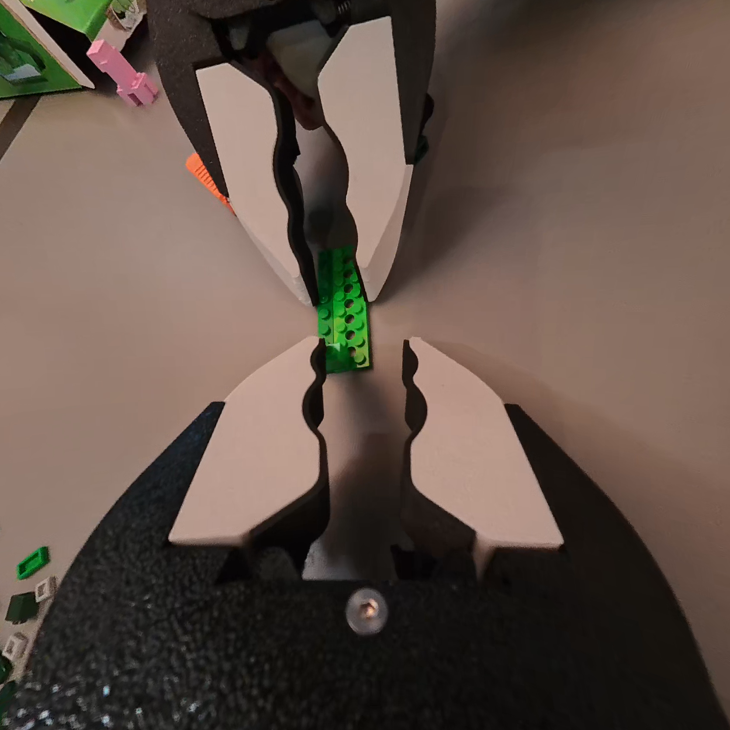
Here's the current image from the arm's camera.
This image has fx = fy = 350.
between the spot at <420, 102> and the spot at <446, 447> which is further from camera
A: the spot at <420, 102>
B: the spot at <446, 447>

A

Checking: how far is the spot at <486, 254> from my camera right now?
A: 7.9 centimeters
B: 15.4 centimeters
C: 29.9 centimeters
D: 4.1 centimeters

B

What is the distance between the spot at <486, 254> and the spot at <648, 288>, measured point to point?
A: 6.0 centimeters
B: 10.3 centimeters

A

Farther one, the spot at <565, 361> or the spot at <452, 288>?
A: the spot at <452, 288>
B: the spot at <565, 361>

A

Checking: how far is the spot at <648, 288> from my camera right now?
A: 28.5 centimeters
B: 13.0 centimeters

B

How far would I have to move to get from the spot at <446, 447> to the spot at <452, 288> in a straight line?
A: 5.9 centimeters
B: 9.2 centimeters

B

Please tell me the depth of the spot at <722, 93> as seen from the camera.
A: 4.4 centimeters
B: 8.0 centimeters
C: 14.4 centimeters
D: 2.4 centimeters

C

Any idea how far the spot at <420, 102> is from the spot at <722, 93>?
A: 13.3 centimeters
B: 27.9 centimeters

A

